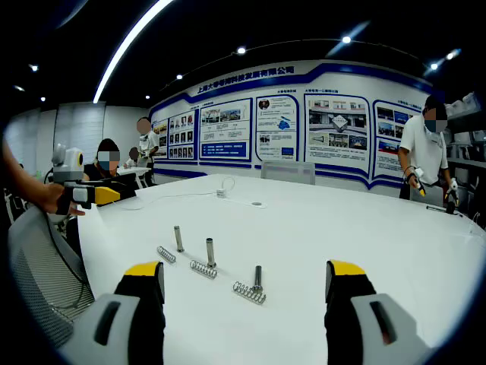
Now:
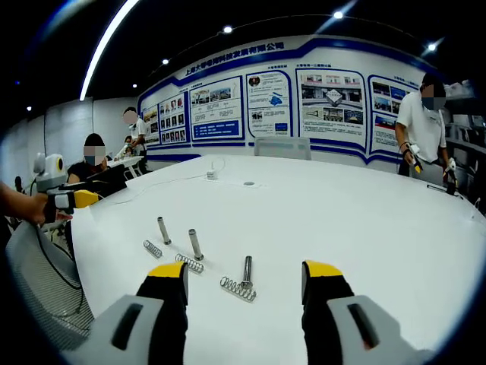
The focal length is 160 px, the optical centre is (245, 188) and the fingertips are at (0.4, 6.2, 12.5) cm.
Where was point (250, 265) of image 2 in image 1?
[260, 273]
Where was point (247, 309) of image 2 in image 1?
[258, 312]
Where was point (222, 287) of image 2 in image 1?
[235, 291]
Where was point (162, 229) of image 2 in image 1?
[178, 237]
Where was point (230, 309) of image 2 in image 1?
[241, 311]
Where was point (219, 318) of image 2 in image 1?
[232, 318]
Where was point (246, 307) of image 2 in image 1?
[257, 310]
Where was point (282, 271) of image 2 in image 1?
[290, 279]
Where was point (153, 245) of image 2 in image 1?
[166, 252]
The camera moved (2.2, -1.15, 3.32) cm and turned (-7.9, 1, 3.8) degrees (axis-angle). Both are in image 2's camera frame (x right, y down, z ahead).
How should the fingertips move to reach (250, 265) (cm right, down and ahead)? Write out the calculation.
Match in image 1: (260, 273)
Lens distortion: too large to triangulate
Depth ≈ 22.2 cm
Right of the camera ≈ 0.7 cm
Down from the camera ≈ 11.6 cm
Offset = (right, down, depth) - fingertips = (0.7, 11.6, 22.2) - (0.4, 6.2, 12.5) = (0.3, 5.4, 9.7) cm
Between the fingers? no
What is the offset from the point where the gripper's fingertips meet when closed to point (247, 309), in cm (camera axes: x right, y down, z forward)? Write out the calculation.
Match in image 1: (258, 312)
Lens distortion: large, but it mostly cancels out here
Without the rotation = (258, 312) rotated by (7.9, -1, -3.8) degrees = (261, 279)
Disparity in y = 279 - 309 = -30 px
Pixels from centre = 279 - 188 = 91 px
Depth = (focal length · move down - pixels from centre · move ahead) / disparity = (160 · (-1.15) - 91 · 3.32) / (-30) = (-184 - 302.12) / (-30) = -486.12 / (-30) = 16.2 cm
Right of the camera ≈ 0.3 cm
Down from the camera ≈ 15.6 cm
Offset = (right, down, depth) - fingertips = (0.3, 15.6, 16.2) - (0.4, 6.2, 12.5) = (-0.1, 9.4, 3.7) cm
Between the fingers? no
